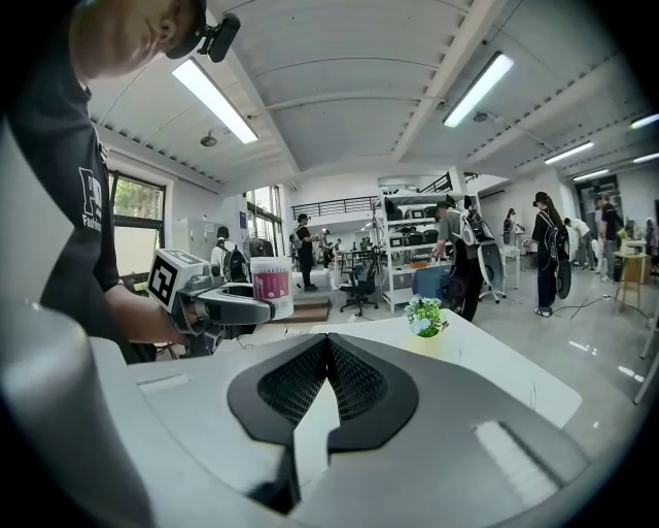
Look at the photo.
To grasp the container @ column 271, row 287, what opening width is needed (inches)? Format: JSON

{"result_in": 1.8}

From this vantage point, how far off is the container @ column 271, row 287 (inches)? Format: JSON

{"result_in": 7.0}

